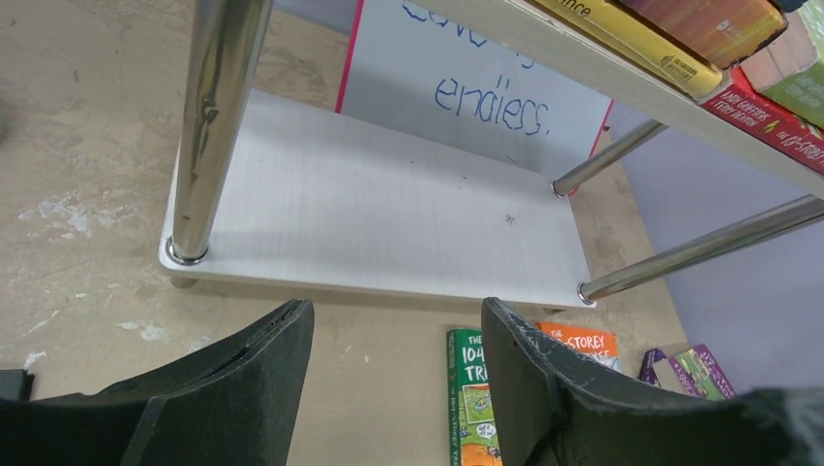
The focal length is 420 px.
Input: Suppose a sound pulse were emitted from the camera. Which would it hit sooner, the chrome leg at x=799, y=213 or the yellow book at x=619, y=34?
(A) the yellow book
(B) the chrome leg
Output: A
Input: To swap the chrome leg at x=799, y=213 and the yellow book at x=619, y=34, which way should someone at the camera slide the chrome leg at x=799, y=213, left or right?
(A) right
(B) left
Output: B
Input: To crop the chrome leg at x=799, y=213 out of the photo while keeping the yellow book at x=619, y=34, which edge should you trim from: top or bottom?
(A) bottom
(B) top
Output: A
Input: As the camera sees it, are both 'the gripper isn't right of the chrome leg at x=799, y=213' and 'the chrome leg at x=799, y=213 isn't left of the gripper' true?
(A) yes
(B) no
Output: A
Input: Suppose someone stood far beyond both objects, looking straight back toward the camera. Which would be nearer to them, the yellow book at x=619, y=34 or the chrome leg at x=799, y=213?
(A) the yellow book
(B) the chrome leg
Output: B
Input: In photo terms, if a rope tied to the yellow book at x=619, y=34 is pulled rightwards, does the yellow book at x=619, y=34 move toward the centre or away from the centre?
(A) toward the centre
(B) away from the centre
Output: B
